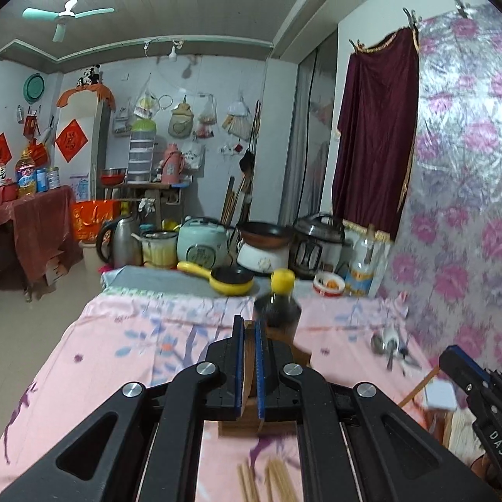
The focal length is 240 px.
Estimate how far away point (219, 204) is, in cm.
245.6
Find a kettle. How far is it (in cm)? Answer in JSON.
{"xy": [124, 250], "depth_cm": 91.0}
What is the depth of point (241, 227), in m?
0.981
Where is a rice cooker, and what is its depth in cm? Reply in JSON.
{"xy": [317, 241], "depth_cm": 97.0}
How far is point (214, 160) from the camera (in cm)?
226.8
